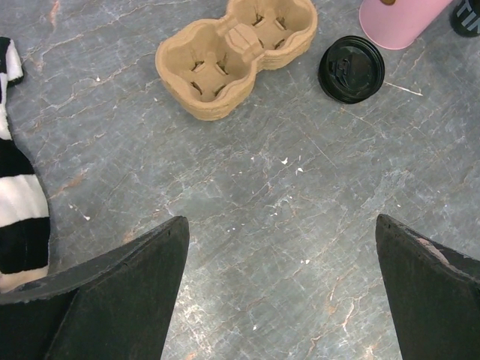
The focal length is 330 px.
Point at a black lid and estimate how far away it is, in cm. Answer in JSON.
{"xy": [351, 71], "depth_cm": 47.2}
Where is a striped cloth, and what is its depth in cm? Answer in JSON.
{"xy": [4, 204], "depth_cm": 35.5}
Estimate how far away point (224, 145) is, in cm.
45.3
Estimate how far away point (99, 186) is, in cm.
41.6
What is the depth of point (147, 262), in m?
0.103
